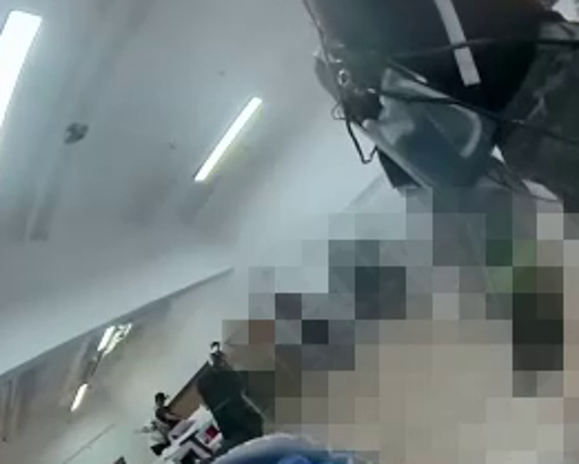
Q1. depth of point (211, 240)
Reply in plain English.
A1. Along the camera's viewing axis, point (211, 240) is 5849 millimetres out.

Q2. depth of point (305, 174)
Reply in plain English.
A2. Along the camera's viewing axis, point (305, 174) is 5249 millimetres out.

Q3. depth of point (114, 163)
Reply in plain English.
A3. Along the camera's viewing axis, point (114, 163) is 3741 millimetres out.

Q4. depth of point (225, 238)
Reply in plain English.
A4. Along the camera's viewing axis, point (225, 238) is 5838 millimetres out.

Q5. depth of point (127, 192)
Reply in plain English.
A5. Along the camera's viewing axis, point (127, 192) is 4222 millimetres out.

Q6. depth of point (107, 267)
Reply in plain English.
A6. Along the camera's viewing axis, point (107, 267) is 3864 millimetres out.

